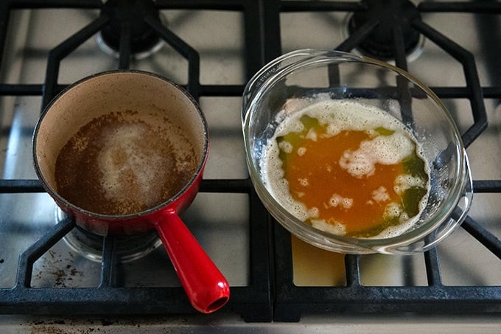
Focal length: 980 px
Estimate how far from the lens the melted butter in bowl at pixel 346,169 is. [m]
About 0.967 m.
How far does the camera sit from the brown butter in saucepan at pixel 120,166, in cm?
About 95.6 cm.
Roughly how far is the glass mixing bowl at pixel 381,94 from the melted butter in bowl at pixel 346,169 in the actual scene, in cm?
About 10.7 cm.
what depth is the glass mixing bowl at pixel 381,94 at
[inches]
About 40.4 in.
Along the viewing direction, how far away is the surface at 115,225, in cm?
About 87.5 cm.
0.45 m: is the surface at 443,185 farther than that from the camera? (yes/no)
Yes.
